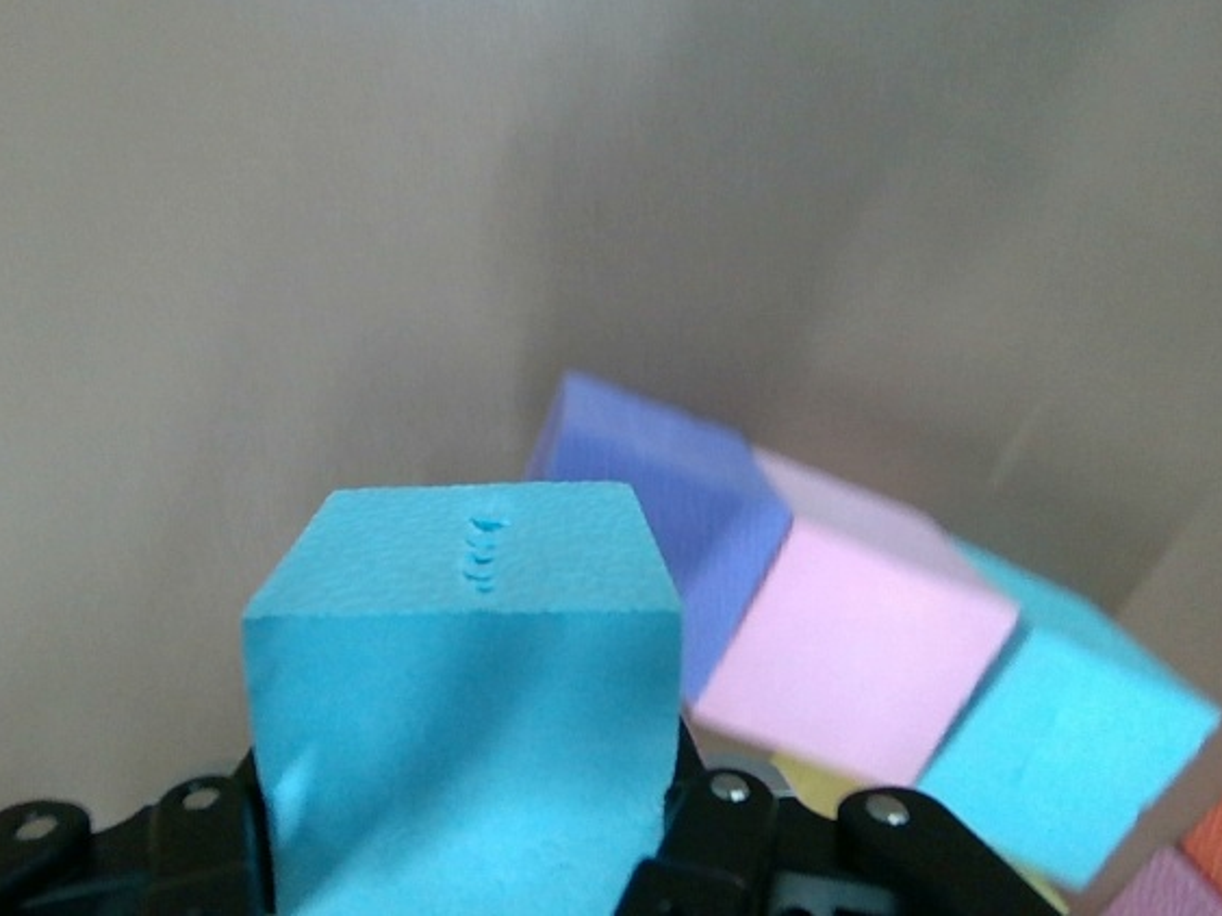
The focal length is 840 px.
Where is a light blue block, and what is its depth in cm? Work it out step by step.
Position in the image: (463, 645)
Endpoints: (251, 705), (679, 696)
Size in the image = √((679 − 251)² + (705 − 696)²) = 428 px
Actual size ≈ 5.9 cm
Depth = focal length × actual size / size in the image = 840 × 5.9 / 428 = 11.6 cm
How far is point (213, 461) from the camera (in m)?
0.27
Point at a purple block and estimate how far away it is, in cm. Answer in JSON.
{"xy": [719, 524], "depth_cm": 20.1}
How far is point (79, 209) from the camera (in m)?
0.25
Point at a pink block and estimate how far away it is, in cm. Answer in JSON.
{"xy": [869, 634], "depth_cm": 20.8}
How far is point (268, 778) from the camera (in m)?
0.12
